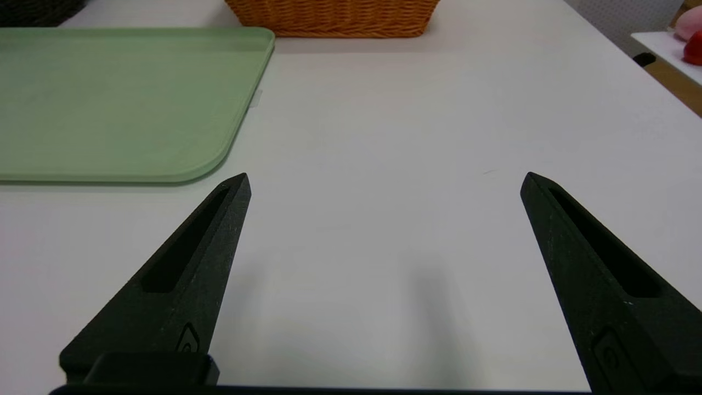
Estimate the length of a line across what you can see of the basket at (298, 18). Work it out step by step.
True span ≈ 22.6 cm
Edges: (239, 18), (429, 18)
Span in the image = 429 − 239 = 190 px
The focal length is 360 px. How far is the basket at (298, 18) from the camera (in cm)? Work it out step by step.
Distance from the camera = focal length × true span / span in the image = 360 × 22.6 / 190 = 42.8 cm
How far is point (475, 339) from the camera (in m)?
0.176
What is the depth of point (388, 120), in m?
0.314
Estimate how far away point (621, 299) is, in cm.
7.6
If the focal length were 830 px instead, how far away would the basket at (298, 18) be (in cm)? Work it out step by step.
Distance from the camera = focal length × true span / span in the image = 830 × 22.6 / 190 = 98.7 cm
